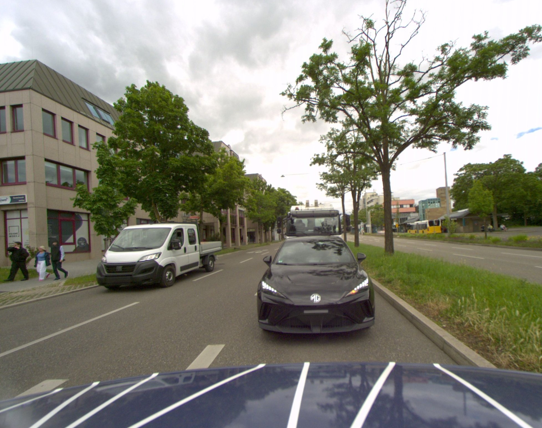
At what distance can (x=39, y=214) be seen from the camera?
18.2 metres

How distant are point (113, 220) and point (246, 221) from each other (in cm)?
3372

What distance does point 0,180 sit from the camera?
19.2 metres

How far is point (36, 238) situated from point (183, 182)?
9301mm

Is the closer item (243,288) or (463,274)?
(463,274)

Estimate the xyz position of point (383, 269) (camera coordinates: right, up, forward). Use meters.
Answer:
(4.14, -2.01, 8.56)

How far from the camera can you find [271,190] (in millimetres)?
51990

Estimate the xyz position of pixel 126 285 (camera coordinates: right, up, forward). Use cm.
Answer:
(-416, -214, 801)

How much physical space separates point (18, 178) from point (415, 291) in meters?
23.9

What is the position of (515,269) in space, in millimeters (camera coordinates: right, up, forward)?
(9446, -2105, 8299)

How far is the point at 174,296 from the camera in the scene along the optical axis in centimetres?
769

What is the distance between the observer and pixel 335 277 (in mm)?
3871

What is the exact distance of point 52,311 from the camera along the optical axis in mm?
6941

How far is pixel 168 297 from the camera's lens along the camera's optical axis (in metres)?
7.65

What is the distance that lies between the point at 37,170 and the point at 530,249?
32538 millimetres

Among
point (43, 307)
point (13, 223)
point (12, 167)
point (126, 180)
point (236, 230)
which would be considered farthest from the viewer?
point (236, 230)

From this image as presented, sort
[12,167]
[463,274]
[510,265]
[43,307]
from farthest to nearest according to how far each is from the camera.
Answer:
[12,167]
[510,265]
[43,307]
[463,274]

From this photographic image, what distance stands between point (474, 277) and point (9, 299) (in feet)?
47.2

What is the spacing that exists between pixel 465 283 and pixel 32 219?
23143 millimetres

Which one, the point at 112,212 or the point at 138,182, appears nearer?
the point at 112,212

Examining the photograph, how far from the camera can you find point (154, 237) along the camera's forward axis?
1136 cm

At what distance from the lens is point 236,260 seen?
1818 cm

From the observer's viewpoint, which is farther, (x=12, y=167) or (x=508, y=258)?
(x=12, y=167)
